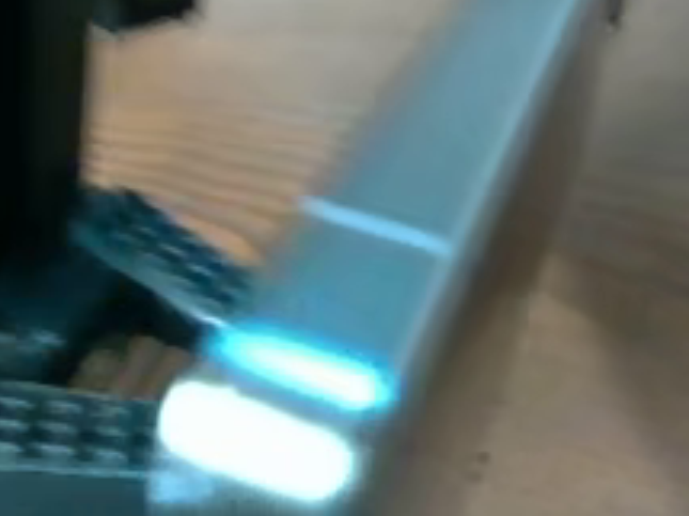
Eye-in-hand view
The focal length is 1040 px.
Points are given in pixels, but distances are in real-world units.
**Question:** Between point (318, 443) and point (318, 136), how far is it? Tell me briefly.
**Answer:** Point (318, 136) and point (318, 443) are 0.436 meters apart.

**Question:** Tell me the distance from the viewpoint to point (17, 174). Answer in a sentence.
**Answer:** From where the picture was taken, point (17, 174) is about 0.148 meters away.

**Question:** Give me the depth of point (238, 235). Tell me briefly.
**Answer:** The depth of point (238, 235) is 0.471 meters.

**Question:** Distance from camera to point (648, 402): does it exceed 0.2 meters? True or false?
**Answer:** true

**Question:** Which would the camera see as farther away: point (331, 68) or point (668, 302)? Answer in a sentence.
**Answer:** Between point (331, 68) and point (668, 302), the more distant from the lens is point (331, 68).

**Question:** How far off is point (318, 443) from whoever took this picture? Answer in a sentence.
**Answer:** Seen from the camera, point (318, 443) lies at a depth of 0.062 meters.

